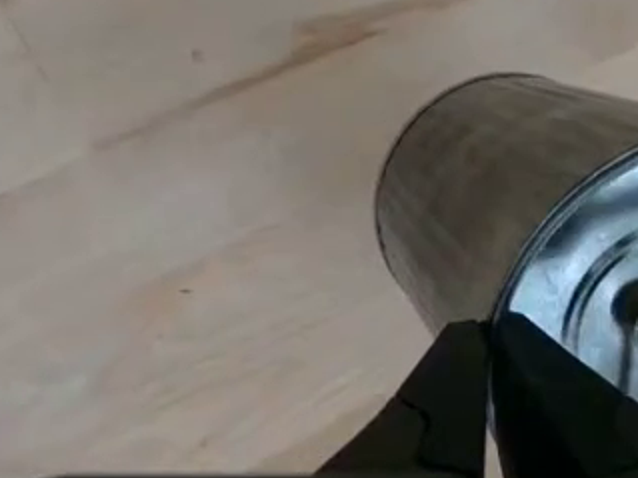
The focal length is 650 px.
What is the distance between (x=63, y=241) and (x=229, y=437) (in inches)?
3.94

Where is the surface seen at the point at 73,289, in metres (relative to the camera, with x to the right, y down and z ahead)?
(-0.079, 0.016, 0.227)

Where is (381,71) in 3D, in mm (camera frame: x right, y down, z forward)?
(23, -61, 236)

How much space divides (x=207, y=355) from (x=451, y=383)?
185 millimetres

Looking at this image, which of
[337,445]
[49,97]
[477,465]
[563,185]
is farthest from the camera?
[337,445]

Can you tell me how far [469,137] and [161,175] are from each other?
0.112m

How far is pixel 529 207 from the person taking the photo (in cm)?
10.7

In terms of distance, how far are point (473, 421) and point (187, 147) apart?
0.174m

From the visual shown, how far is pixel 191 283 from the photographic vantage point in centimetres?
23.9

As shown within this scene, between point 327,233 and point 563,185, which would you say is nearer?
point 563,185

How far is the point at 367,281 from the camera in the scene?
263 mm

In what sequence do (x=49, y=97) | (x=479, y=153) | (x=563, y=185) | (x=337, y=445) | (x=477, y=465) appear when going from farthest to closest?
(x=337, y=445) > (x=49, y=97) > (x=479, y=153) > (x=563, y=185) > (x=477, y=465)

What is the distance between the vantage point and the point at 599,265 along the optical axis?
111 mm

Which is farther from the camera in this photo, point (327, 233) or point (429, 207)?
point (327, 233)

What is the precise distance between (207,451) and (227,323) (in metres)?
0.055

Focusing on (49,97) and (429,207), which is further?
(49,97)

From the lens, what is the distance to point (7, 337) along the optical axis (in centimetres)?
22.5

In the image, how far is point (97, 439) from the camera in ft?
0.811

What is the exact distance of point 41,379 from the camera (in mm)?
233

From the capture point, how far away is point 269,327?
0.255 metres

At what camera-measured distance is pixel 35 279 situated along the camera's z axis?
22.2cm

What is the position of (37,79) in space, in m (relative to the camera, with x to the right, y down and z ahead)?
(-0.081, -0.047, 0.203)

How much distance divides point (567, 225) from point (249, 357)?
17.1 centimetres
